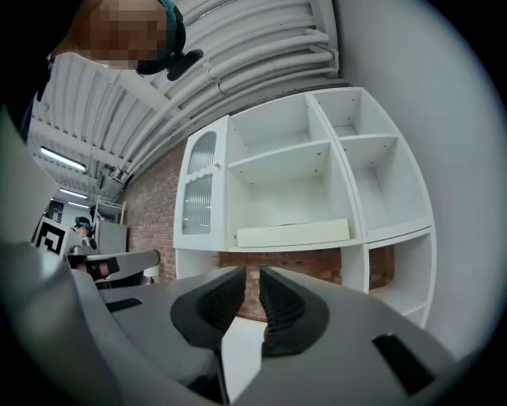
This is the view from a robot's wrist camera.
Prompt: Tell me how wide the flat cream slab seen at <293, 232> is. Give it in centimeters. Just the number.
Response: 5.8

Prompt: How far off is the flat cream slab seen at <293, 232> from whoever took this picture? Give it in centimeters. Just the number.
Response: 31.6

